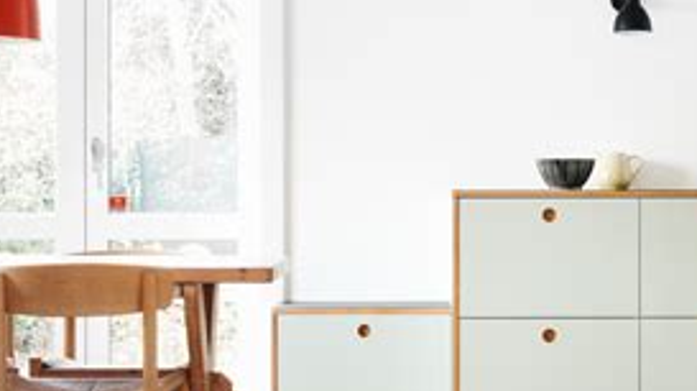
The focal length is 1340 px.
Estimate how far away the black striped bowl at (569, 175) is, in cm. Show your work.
Opposite edges: (536, 167), (594, 166)
Physical size ≈ 21.3 cm
Size in the image = √((594 − 536)² + (167 − 166)²) = 58 px
Distance = focal length × physical size / size in the image = 1340 × 21.3 / 58 = 492.1 cm
